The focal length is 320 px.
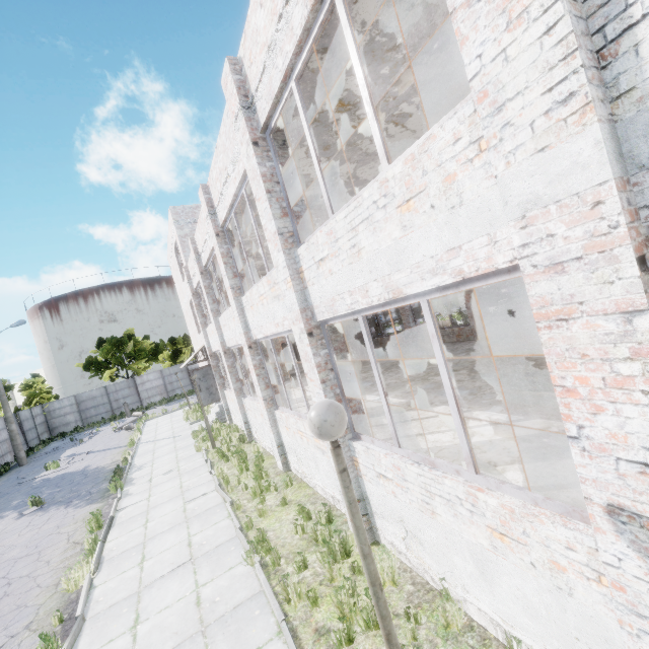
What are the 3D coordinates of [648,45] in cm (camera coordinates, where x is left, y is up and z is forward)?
(-164, 142, 164)

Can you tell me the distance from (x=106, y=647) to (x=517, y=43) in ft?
29.3

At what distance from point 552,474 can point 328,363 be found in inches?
143

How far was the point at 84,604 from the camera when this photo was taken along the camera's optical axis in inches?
249

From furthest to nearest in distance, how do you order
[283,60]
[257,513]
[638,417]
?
[257,513], [283,60], [638,417]

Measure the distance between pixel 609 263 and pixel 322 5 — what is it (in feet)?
13.7

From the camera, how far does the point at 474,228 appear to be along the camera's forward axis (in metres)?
2.71

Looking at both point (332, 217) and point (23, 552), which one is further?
point (23, 552)

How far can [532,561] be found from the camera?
3.06 m

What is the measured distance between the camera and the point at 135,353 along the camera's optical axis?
128ft

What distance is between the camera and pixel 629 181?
5.97 feet

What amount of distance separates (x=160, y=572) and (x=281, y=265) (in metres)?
6.77

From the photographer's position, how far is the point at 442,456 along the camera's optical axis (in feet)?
18.8

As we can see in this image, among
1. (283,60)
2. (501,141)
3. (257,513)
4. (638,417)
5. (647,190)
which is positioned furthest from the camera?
(257,513)

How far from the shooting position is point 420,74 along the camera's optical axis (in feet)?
19.4

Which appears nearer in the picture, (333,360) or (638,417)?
(638,417)

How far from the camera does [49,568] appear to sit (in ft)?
26.8

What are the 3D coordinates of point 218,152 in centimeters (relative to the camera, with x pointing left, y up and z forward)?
(263, 426, 805)

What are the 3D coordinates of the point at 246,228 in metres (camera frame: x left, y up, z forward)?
(2.72, 3.36, 11.37)

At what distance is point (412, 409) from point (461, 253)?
6.42 metres

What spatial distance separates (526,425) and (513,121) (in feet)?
18.4

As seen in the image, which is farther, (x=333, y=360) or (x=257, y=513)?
(x=257, y=513)

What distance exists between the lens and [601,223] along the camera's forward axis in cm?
183
